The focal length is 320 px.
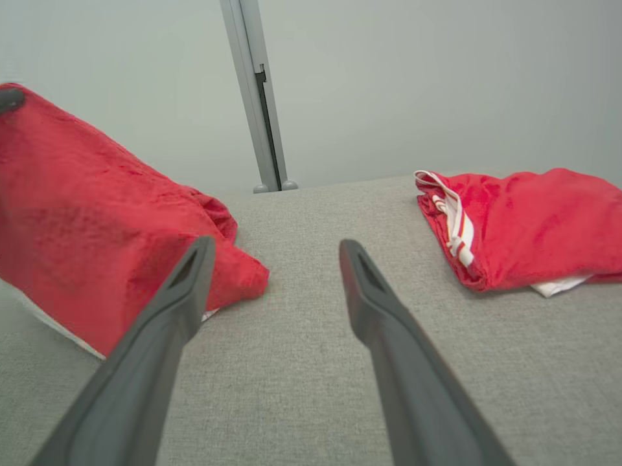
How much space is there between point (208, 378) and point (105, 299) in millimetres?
92

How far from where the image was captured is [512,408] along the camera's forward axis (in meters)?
0.193

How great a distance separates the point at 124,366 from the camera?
2.38 inches

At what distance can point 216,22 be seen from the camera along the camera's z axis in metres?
0.583

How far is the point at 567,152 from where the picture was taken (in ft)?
2.376

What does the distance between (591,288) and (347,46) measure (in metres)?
0.554

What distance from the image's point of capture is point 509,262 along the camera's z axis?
25.6 centimetres

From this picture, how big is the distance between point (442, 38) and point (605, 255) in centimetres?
51.6

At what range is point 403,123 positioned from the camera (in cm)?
69.3

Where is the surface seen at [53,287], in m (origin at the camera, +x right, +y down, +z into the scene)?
(-0.185, 0.039, 0.208)

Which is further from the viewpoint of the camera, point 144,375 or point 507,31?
point 507,31

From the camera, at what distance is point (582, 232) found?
274 millimetres

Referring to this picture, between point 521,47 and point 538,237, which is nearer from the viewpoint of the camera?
point 538,237

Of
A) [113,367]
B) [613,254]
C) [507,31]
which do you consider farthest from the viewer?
[507,31]

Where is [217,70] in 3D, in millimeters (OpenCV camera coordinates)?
(-192, -334, 629)

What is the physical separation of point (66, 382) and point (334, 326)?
0.212 m

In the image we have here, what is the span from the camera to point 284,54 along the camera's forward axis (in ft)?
2.024

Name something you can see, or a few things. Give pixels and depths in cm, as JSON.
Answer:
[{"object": "garment", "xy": [81, 219], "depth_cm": 19.3}]
